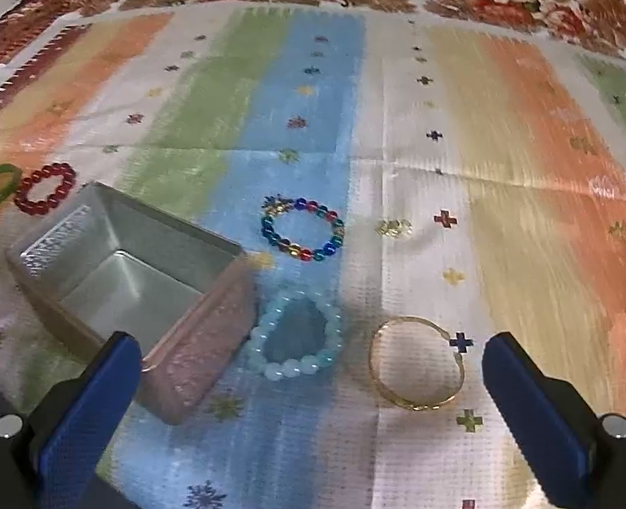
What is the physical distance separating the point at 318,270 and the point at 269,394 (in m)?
0.103

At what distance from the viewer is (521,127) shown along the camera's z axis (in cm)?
42.6

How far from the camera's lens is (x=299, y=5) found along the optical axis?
25.91 inches

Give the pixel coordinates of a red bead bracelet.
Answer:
(46, 187)

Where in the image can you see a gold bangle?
[416,361]

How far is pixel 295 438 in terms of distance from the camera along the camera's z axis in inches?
8.79

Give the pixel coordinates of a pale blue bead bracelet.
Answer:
(294, 339)

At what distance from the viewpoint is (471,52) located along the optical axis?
549 millimetres

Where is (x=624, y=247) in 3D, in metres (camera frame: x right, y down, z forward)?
(0.291, 0.000, 0.314)

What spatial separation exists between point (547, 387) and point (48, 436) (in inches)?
4.20

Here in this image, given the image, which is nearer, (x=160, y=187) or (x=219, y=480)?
(x=219, y=480)

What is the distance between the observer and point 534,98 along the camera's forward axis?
0.474 metres

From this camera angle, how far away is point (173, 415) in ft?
0.716

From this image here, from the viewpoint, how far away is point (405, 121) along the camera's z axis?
16.72 inches

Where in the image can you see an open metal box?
(137,277)

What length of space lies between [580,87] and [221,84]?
525 millimetres

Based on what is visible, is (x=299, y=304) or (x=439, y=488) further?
(x=299, y=304)

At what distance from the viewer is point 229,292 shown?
0.229 m

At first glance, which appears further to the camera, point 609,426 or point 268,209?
point 268,209

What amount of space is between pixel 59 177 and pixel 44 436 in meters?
0.392

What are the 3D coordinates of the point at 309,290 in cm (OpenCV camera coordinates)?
(-0.3, 2.5, 29.5)

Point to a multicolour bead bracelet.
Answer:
(303,229)
